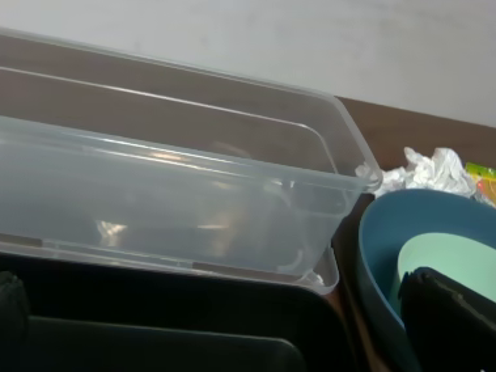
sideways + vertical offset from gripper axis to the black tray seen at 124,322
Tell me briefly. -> 5.1 centimetres to the left and 13.7 centimetres down should do it.
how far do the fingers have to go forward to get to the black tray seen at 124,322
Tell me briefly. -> Roughly 11.0 centimetres ahead of the tips.
